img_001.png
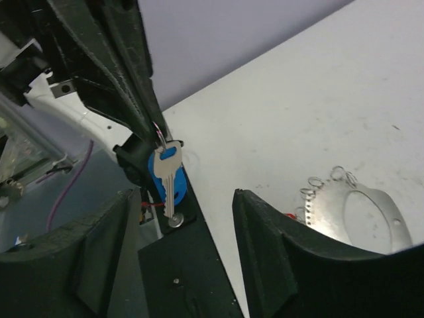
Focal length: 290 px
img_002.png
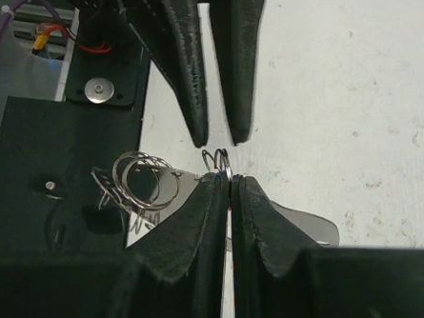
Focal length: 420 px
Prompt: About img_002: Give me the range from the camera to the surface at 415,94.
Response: The depth is 0.494 m.

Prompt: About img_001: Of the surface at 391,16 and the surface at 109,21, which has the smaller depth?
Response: The surface at 109,21 is in front.

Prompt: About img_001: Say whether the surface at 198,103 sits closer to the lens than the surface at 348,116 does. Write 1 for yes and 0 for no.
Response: 0

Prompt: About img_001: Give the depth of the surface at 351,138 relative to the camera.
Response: Close to 0.497 m.

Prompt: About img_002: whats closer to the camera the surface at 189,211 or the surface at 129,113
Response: I'd say the surface at 189,211.

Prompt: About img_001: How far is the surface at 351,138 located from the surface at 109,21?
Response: About 0.449 m.

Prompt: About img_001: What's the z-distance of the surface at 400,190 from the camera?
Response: Depth: 0.414 m.

